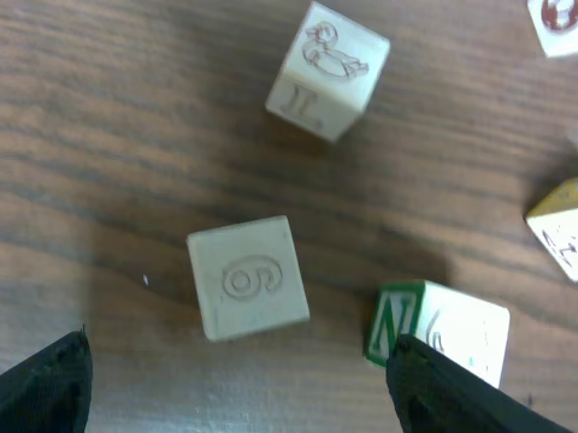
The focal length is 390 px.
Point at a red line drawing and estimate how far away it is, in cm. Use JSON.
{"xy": [341, 66], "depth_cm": 12.9}
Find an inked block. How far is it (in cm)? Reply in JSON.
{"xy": [456, 322], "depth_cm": 11.9}
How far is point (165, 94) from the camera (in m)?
0.15
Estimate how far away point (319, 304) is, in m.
0.14
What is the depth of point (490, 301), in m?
0.15
